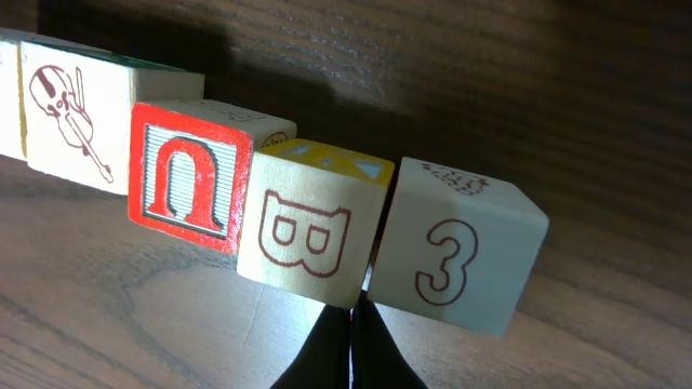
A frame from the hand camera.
If the photo were rotated 180 degrees, would the red-outlined block located at (190, 152) be to the left or right of the number block located at (467, 227)?
[A] left [B] right
B
If this image had been mistakenly mirrored left-to-right, on which side of the number block located at (467, 227) would the red-outlined block located at (190, 152) appear, right or left?
[A] right [B] left
A
Which has less clearance from the photo's top edge, the red-outlined block located at (190, 152) or the number block located at (467, 227)?
[A] the red-outlined block [B] the number block
A
Taking the top-left corner as the origin, which would have the minimum y pixel coordinate, the number block located at (467, 227) or the red-outlined block located at (190, 152)?
[A] the number block [B] the red-outlined block
B
